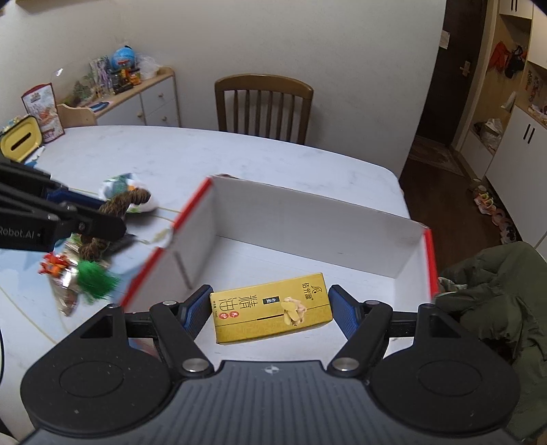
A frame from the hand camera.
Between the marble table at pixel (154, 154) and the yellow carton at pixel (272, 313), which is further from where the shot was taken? the marble table
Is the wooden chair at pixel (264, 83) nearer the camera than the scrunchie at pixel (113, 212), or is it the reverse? the scrunchie
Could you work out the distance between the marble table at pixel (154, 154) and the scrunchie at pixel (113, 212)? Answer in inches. ~17.8 inches
